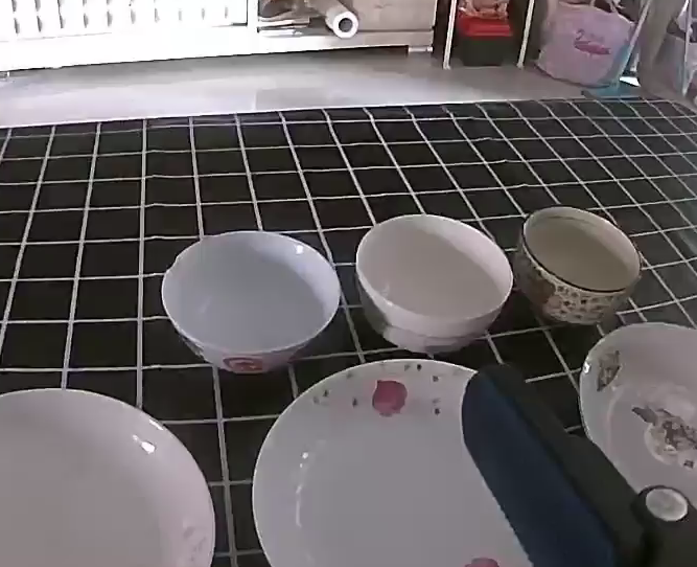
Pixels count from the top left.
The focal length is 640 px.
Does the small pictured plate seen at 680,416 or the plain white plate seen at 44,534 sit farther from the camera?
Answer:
the small pictured plate
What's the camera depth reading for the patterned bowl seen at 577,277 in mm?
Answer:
471 millimeters
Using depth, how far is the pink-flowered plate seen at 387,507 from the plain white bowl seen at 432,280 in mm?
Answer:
184 millimeters
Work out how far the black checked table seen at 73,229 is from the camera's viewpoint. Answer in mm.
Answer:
518 millimeters
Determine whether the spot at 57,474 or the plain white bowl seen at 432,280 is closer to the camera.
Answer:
the spot at 57,474
